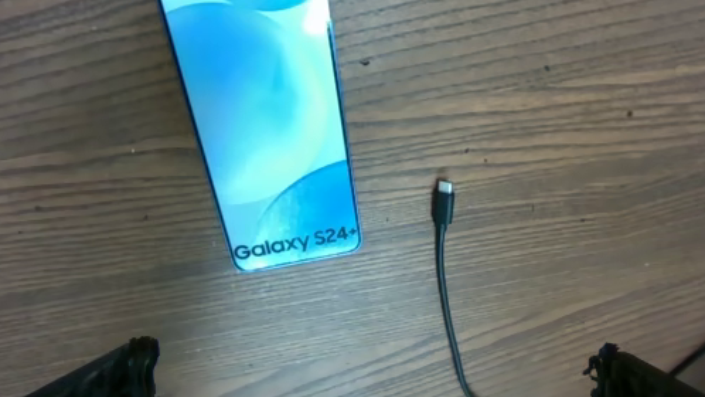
Q1. Depth-wise, which is further back, the point at column 412, row 355 or the point at column 661, row 6?
A1. The point at column 412, row 355

Q2. Depth-wise, which is further back, the point at column 634, row 394 or the point at column 610, row 143?
A2. The point at column 610, row 143

Q3. Is the point at column 551, row 29 more distant from the camera than 600 millimeters? Return a boolean.
A3. False

